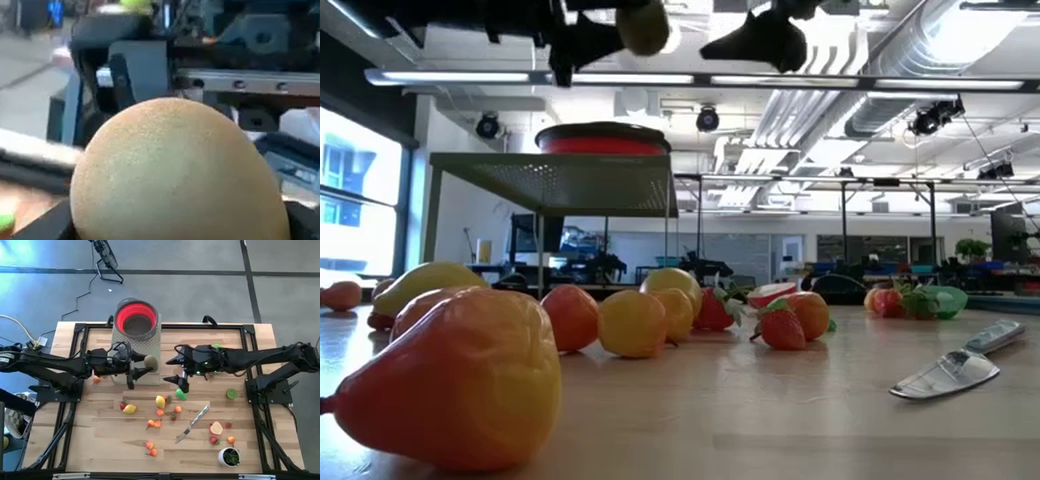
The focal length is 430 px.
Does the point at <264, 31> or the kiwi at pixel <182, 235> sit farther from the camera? the point at <264, 31>
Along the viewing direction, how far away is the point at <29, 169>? 0.69 m
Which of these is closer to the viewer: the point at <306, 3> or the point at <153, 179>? the point at <153, 179>
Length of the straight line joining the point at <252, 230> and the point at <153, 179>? 0.02 m
